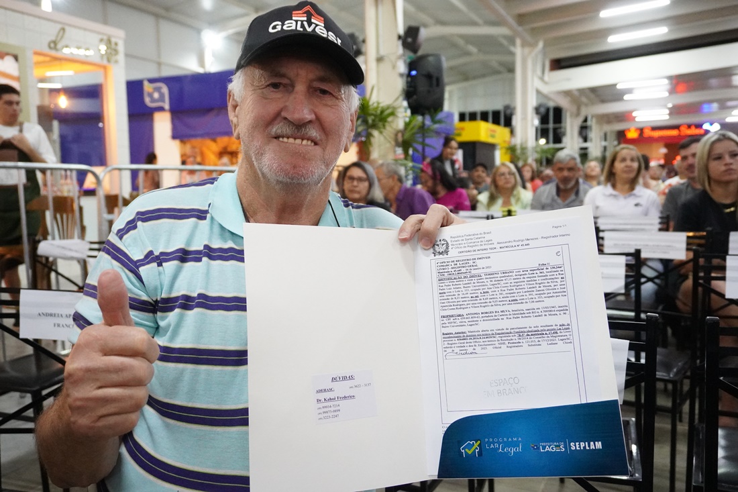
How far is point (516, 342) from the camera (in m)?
0.739
